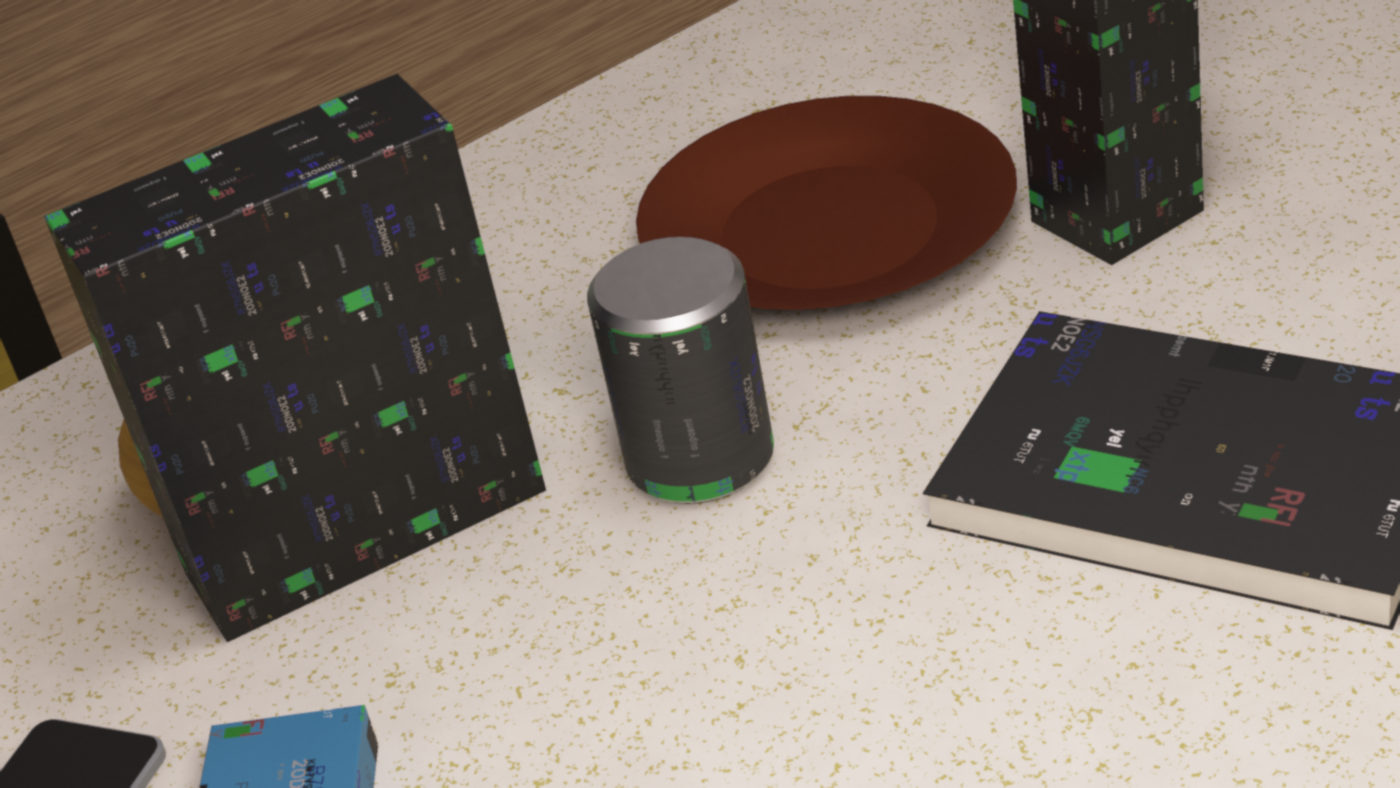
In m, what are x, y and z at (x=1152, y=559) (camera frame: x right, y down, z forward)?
(0.199, 0.073, 1.008)

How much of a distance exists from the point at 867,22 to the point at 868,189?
199mm

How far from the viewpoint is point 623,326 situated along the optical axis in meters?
1.040

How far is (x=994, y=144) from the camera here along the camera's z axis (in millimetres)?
1268

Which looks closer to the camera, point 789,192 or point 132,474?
point 132,474

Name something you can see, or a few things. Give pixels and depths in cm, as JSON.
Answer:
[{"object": "plate", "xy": [836, 197], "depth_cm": 128.6}, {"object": "box", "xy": [306, 350], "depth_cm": 101.8}]

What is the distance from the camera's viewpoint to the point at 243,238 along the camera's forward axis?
3.198 feet

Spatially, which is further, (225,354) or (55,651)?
(55,651)

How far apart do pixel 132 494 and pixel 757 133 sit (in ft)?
1.347

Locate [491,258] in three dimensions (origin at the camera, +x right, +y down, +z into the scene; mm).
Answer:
(-118, -77, 1299)

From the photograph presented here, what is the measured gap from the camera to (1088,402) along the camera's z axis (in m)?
1.082

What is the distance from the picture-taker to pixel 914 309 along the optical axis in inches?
47.14

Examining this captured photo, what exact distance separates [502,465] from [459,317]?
0.293 feet

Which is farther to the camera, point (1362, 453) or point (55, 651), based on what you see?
point (55, 651)

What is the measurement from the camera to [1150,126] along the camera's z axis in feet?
3.836

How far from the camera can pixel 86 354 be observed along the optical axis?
4.222 feet

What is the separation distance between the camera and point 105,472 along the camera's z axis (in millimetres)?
1196

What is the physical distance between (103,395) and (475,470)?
0.270 m
